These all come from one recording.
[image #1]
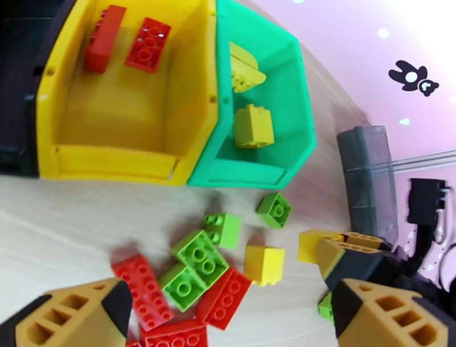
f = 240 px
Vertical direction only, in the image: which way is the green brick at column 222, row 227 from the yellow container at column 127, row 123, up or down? Down.
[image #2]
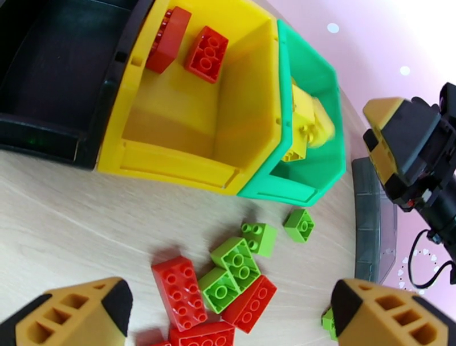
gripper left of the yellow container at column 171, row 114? No.
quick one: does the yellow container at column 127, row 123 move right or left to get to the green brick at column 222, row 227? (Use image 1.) Right.
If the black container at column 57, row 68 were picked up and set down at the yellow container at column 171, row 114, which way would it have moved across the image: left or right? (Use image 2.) Right.
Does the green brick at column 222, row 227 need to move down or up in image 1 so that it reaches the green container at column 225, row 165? Up.
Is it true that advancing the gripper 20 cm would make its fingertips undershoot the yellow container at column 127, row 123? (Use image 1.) No.
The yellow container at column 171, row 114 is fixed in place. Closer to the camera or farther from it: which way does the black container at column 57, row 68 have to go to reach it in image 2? Farther.
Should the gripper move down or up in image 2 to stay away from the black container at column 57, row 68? Down.
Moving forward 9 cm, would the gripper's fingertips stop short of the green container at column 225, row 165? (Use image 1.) Yes.
